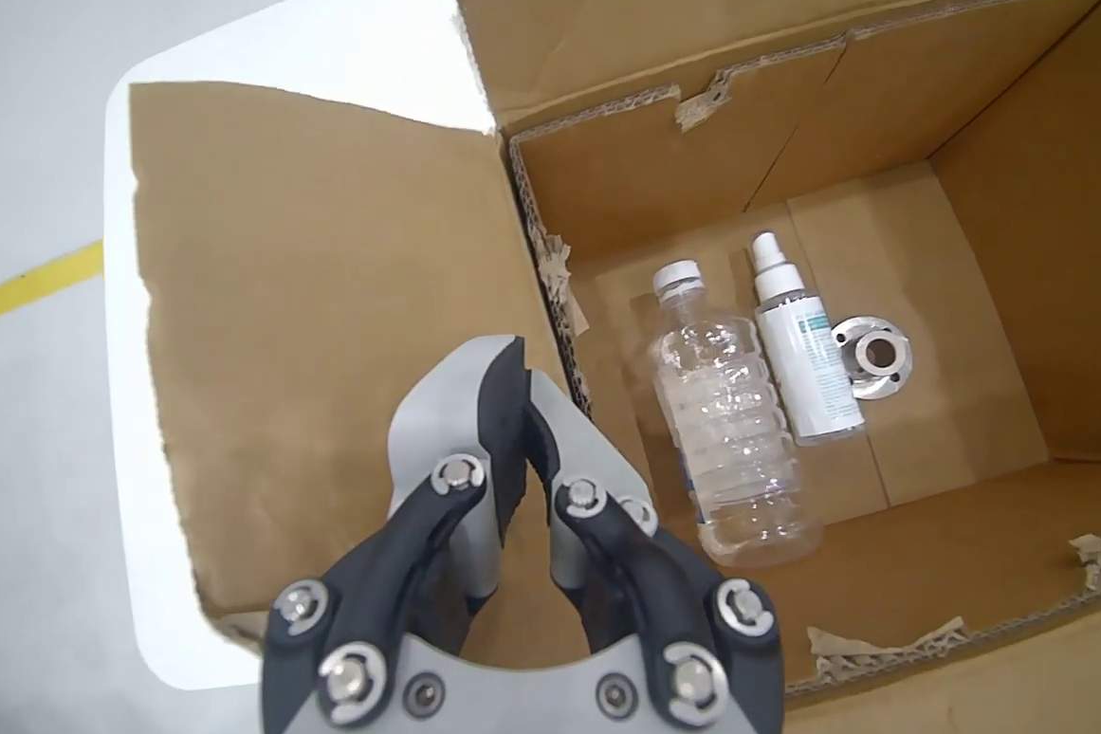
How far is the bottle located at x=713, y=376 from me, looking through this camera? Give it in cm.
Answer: Somewhere near 27.5 centimeters.
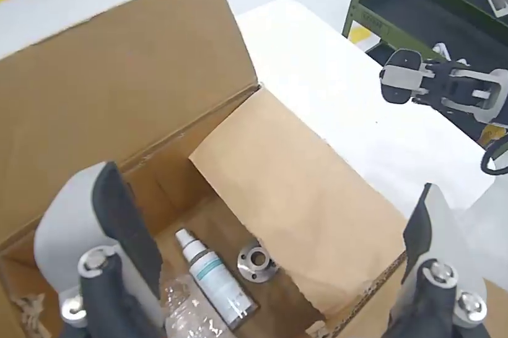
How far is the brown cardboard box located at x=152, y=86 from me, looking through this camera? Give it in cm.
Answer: Somewhere near 28.2 centimeters.
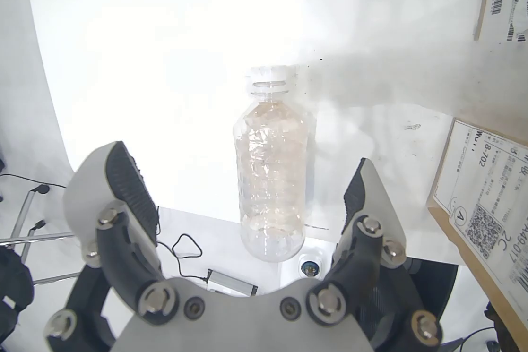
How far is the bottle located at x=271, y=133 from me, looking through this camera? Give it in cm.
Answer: Somewhere near 19.1 centimeters.
